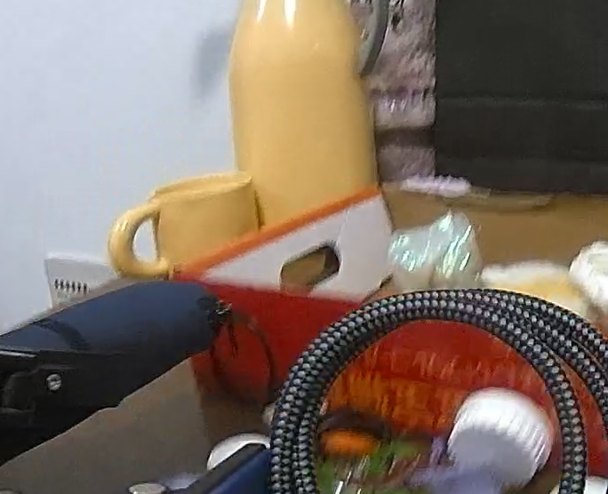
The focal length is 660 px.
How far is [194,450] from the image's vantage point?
31.3 cm

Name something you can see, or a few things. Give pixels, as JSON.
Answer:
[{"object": "stiff braided cable coil", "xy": [460, 454]}]

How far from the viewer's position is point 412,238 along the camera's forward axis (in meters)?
0.446

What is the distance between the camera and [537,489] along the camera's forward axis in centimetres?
24.1

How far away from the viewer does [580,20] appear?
0.577 m

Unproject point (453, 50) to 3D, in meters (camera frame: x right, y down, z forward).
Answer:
(0.151, -0.209, 0.667)

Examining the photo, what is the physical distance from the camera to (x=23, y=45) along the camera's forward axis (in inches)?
50.09

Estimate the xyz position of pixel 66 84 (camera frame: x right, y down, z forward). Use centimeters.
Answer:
(-47.4, -31.3, 121.5)

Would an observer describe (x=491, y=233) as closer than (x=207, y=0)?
Yes

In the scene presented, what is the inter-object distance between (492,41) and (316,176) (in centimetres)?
23.1

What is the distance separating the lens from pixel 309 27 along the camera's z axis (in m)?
0.588

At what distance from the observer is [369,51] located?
0.584 metres

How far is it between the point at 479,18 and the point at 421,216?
26.7 cm

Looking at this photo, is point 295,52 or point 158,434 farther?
point 295,52

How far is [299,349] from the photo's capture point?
1.015ft

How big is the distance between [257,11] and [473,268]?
333 millimetres

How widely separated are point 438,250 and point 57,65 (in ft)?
3.439

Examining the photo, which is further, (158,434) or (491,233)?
(491,233)
